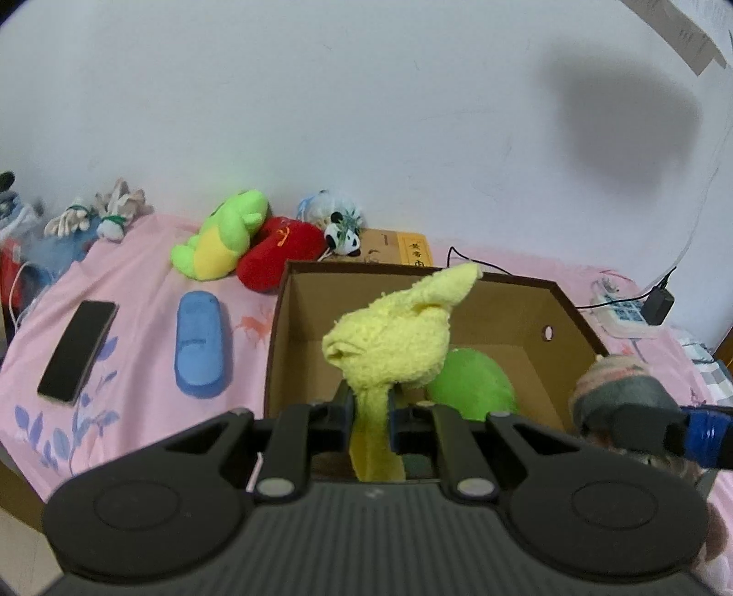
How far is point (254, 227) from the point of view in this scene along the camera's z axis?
48.8 centimetres

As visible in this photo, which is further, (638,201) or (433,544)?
(638,201)

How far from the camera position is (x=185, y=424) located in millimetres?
294

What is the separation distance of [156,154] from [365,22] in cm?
43.4

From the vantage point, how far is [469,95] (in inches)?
18.48

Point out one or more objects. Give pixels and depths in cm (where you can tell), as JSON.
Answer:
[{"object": "phone", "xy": [78, 351]}, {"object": "green plush", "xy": [472, 385], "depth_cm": 29.9}, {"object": "power strip", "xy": [623, 312], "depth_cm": 51.5}, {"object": "pink printed bedsheet", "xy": [138, 294], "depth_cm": 40.5}, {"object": "cardboard box", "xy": [568, 317], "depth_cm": 36.1}]

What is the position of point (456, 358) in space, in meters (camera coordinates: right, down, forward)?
(0.076, 0.051, 0.321)

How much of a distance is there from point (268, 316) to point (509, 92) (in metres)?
0.525

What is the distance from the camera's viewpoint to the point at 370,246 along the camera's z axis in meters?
0.576

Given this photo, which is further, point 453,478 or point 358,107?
point 358,107

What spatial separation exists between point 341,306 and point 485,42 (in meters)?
0.474

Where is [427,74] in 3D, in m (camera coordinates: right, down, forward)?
(0.077, -0.365, 0.447)

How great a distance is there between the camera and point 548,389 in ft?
1.283

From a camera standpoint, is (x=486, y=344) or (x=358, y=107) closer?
(x=486, y=344)

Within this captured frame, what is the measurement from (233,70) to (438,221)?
457 mm

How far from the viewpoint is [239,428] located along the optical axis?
82 mm

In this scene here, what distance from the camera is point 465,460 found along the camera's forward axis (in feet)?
0.227

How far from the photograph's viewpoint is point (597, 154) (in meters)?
0.522
